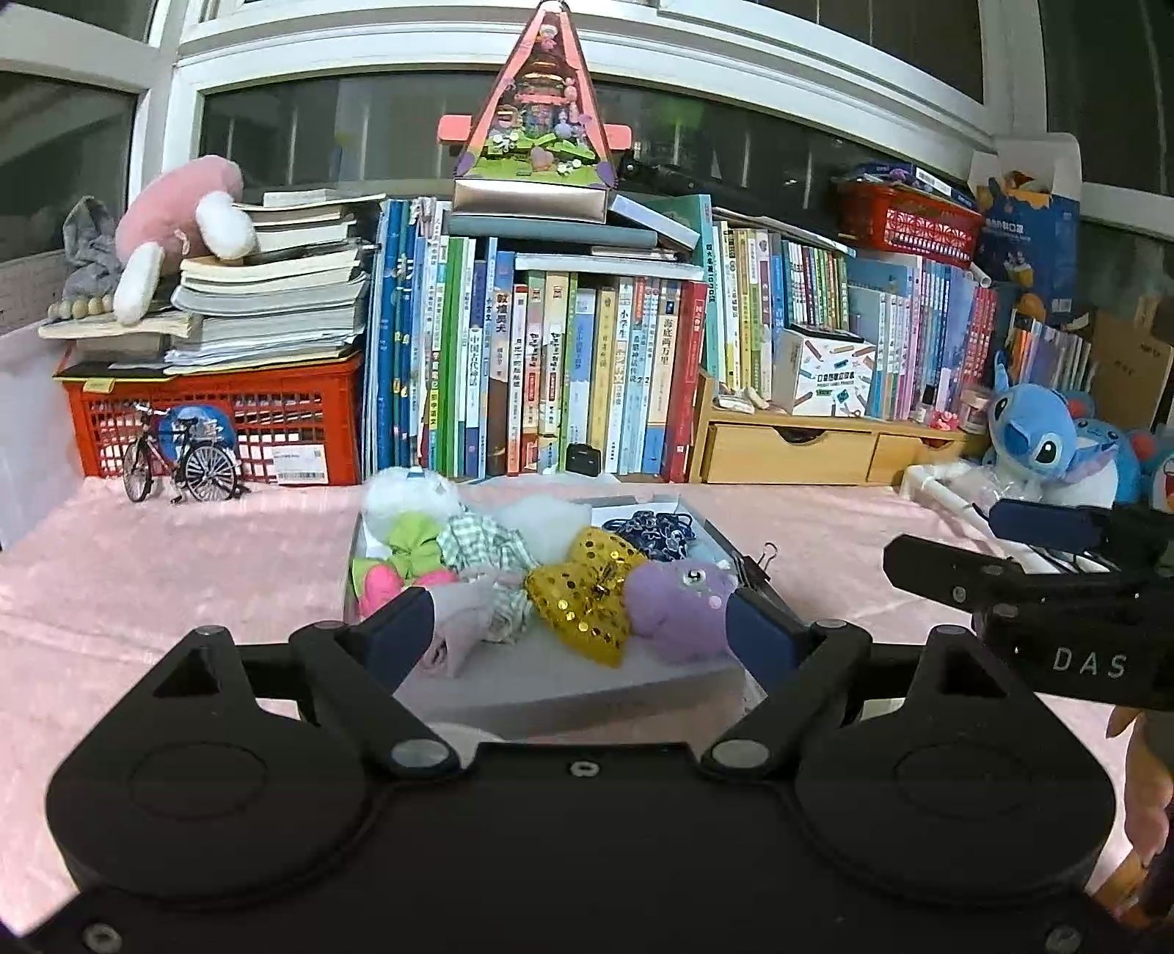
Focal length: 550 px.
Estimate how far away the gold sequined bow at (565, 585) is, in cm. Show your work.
True size ≈ 6.6 cm
Edges: (529, 574), (622, 602)
Size in the image = √((622 − 529)² + (602 − 574)²) = 97 px
Depth = focal length × true size ÷ size in the image = 550 × 6.6 ÷ 97 = 37.4 cm
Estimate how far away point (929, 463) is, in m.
0.657
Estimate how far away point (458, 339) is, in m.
0.536
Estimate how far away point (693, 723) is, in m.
0.298
